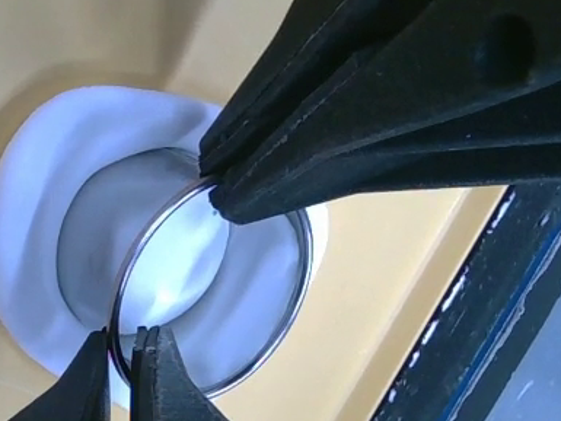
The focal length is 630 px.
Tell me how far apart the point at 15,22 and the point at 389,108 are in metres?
0.08

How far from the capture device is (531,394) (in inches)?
16.72

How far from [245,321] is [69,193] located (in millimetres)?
60

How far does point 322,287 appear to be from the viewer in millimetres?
236

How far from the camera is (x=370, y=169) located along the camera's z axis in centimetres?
12.4

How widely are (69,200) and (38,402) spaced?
58 millimetres

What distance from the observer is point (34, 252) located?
0.14m

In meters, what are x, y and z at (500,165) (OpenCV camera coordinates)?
(0.040, -0.008, 0.127)

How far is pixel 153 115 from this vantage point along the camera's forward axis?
5.80 inches

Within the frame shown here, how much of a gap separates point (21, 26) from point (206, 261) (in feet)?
0.24

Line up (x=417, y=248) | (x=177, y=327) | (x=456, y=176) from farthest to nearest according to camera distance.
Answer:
(x=417, y=248) > (x=177, y=327) > (x=456, y=176)

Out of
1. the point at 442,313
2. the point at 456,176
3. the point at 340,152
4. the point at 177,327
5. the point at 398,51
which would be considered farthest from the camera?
the point at 442,313

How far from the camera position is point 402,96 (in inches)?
3.42

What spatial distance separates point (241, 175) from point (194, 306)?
5.5 cm

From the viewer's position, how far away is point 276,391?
239 millimetres

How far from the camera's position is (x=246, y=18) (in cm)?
16.9

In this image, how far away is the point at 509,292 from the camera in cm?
34.9

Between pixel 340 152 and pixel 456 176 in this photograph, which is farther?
pixel 456 176

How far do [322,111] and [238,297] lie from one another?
8.0 cm

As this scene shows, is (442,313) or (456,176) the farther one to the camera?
(442,313)

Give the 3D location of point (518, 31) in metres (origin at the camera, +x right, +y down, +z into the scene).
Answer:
(0.025, -0.019, 0.072)

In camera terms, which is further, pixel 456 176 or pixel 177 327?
pixel 177 327

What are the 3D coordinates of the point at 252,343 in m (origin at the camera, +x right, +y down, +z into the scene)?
(-0.008, 0.036, 0.169)
